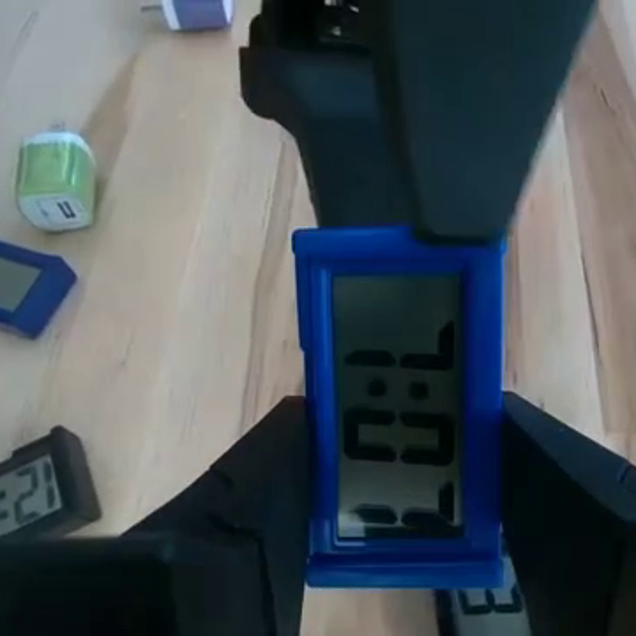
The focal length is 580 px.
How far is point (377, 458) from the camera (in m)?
0.099
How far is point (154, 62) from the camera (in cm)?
32.7
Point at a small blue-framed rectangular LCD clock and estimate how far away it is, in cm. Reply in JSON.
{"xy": [398, 294], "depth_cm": 9.5}
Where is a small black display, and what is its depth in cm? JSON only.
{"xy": [29, 500], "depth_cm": 20.1}
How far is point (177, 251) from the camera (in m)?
0.264
